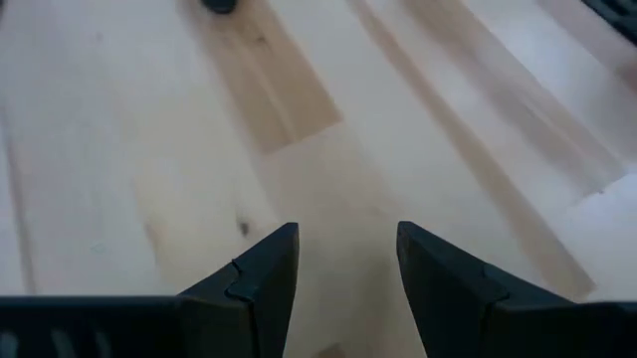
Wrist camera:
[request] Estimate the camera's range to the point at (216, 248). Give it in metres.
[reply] 0.118 m from the camera.
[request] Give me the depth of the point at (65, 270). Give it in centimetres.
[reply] I'd say 11.6 cm.
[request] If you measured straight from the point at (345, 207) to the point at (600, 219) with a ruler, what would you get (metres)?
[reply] Around 0.095 m.
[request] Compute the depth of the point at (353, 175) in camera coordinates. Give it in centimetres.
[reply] It's 12.8 cm away.
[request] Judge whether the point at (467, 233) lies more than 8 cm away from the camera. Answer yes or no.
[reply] yes
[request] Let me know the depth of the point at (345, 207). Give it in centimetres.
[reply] That's 12.3 cm.
